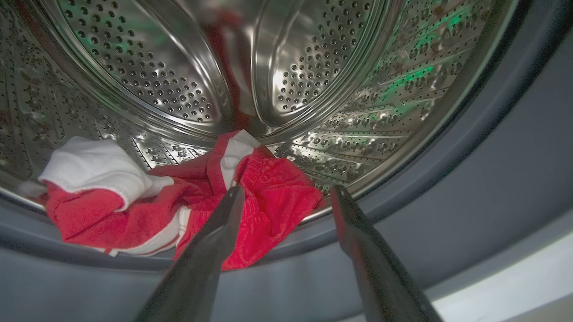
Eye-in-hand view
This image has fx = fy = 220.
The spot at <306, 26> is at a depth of 28.6 cm.
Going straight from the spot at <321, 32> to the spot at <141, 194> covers 27.3 cm.
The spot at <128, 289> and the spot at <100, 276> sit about 2.0 cm from each other.
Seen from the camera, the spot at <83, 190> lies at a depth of 13.0 cm.
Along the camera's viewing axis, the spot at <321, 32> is 28.4 cm out.
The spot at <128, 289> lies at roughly 13.7 cm from the camera.
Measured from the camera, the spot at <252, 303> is 14.8 cm away.
